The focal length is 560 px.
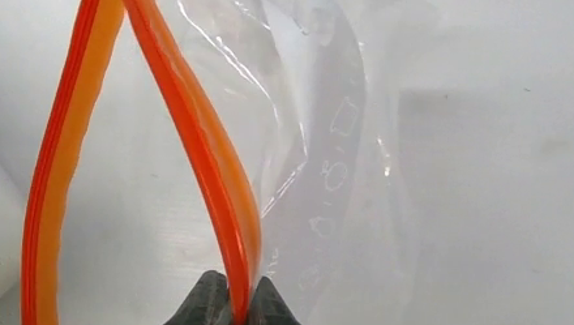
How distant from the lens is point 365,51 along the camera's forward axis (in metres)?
0.41

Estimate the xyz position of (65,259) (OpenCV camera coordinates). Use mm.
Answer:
(-161, 70, 394)

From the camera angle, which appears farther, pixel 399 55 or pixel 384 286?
pixel 399 55

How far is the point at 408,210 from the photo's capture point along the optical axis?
37.5cm

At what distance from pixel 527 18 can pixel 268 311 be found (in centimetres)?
35.9

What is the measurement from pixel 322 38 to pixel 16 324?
0.30 meters

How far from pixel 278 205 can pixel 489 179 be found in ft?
0.45

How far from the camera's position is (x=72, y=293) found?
0.39 metres

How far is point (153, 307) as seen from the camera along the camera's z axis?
1.233 feet

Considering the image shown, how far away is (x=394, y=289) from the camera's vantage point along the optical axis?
0.36 metres

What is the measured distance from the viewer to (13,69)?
17.57 inches

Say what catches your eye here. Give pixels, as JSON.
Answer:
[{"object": "zipper", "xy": [185, 102]}]

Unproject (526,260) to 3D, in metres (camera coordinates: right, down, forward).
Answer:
(0.148, 0.061, 0.356)

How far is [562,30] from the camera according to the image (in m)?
0.40

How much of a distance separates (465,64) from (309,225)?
0.15 meters

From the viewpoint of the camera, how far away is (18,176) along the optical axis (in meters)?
0.42

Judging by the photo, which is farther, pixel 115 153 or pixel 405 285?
pixel 115 153

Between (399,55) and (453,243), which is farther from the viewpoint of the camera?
(399,55)
